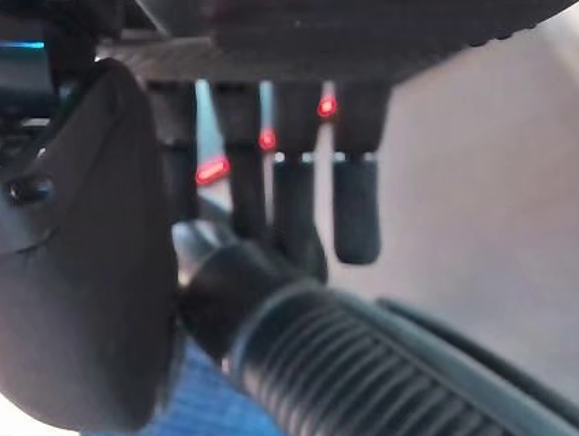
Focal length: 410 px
Is the gap between the camera and the spot at (x=170, y=417) smaller than 2 inches? nope
What's the z-distance of the spot at (x=412, y=327) from the camera (inches)? The estimated depth of the spot at (x=412, y=327) from the camera is 2.8 inches.
How far from the spot at (x=170, y=417) is the spot at (x=412, y=327) (inches)? Going straight from the spot at (x=412, y=327) to the spot at (x=170, y=417) covers 3.7 inches.
depth of the spot at (x=316, y=422)
Give it in inches. Along the camera's viewing axis, the spot at (x=316, y=422) is 2.6 inches out.
how far away is the spot at (x=160, y=402) from the camera in this shot
Give it in inches. In camera coordinates, the spot at (x=160, y=402) has a depth of 3.5 inches.
